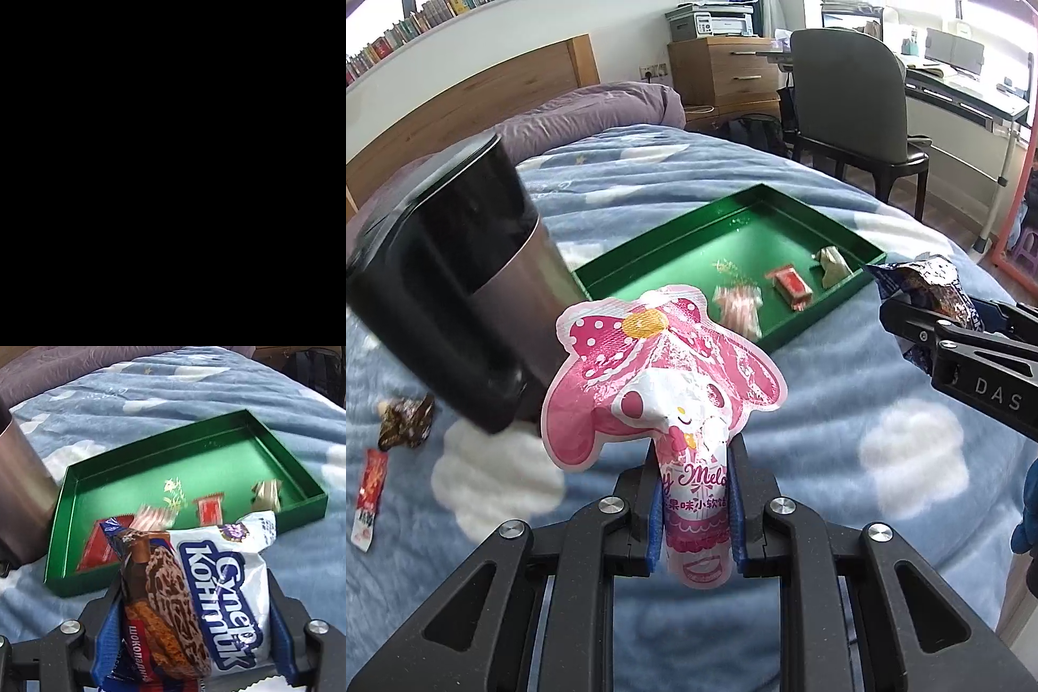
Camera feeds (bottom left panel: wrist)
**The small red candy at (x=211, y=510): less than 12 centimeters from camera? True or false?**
false

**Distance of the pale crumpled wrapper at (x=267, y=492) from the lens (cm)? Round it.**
The camera is 26 centimeters from the pale crumpled wrapper at (x=267, y=492).

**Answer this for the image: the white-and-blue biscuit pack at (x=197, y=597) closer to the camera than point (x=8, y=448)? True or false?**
true

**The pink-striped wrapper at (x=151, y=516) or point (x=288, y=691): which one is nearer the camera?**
Point (x=288, y=691), by the look of it.

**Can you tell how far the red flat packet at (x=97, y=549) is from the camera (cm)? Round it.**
Close to 29 centimeters.

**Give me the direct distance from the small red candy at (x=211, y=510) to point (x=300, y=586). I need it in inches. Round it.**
roughly 5 inches

